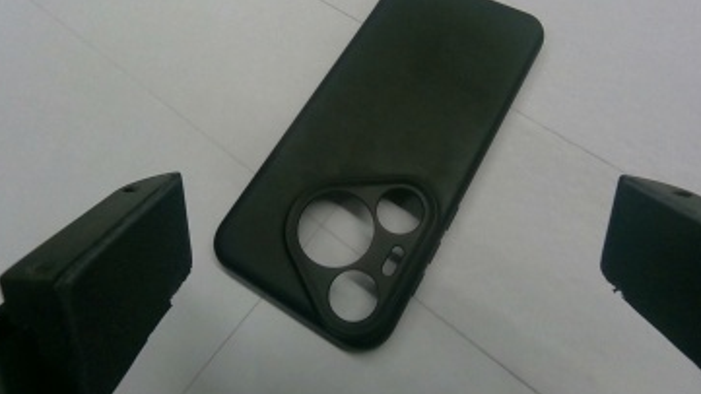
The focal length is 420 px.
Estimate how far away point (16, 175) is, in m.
0.20
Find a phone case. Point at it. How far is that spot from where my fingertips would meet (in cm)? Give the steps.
Where the fingertips would meet: at (388, 191), depth ~ 11.2 cm
Phone case: at (387, 138), depth ~ 17.7 cm
Ahead = object depth - fingertip depth = 17.7 - 11.2 = 6.5 cm
Right of the fingertips ~ 0.5 cm
Down from the fingertips ~ -1.8 cm
Distance = sqrt(ahead**2 + right**2 + down**2) = sqrt(6.5**2 + 0.5**2 + (-1.8)**2) = 6.8 cm
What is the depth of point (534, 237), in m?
0.17
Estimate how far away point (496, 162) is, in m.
0.18
